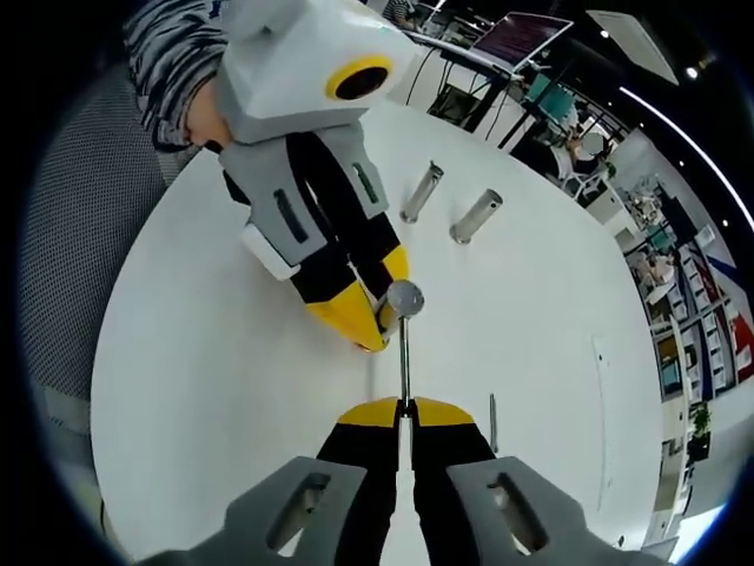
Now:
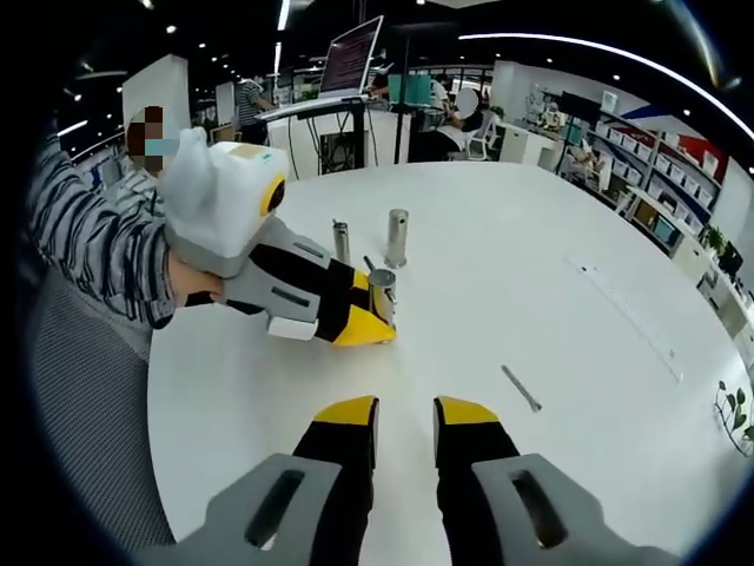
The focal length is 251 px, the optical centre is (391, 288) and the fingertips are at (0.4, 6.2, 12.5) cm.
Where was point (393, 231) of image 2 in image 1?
[478, 208]
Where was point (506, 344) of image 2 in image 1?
[501, 381]
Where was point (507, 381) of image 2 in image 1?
[486, 411]
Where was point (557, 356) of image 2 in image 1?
[536, 418]
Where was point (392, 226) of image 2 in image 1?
[480, 204]
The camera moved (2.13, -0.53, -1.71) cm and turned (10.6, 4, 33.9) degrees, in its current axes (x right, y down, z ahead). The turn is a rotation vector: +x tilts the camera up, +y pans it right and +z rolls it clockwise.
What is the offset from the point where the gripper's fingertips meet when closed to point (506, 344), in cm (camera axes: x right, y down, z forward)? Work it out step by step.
In image 1: (501, 381)
Lens distortion: too large to triangulate
Depth ≈ 21.2 cm
Right of the camera ≈ 10.6 cm
Down from the camera ≈ 5.2 cm
From the fingertips = (right, down, depth) - fingertips = (10.6, 5.2, 21.2) - (0.4, 6.2, 12.5) = (10.2, -1.0, 8.7) cm
Would the fingertips close on that exact spot? no
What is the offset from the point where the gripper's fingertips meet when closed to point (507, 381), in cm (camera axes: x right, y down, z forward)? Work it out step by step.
In image 1: (486, 411)
Lens distortion: too large to triangulate
Depth ≈ 18.4 cm
Right of the camera ≈ 9.7 cm
Down from the camera ≈ 7.8 cm
From the fingertips = (right, down, depth) - fingertips = (9.7, 7.8, 18.4) - (0.4, 6.2, 12.5) = (9.3, 1.6, 5.9) cm
Would the fingertips close on that exact spot? no
